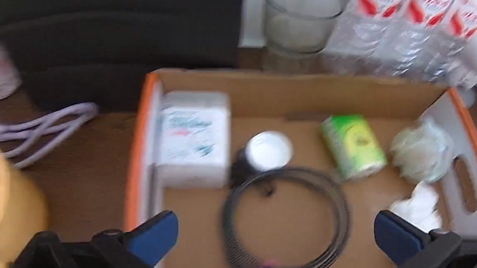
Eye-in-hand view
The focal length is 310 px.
Input: Would tapping the yellow mug from the right move it closer to the middle of the image?
Output: no
Input: If the yellow mug were dragged vertically to the bottom of the photo, would the bottom-right quarter contain it?
Output: no
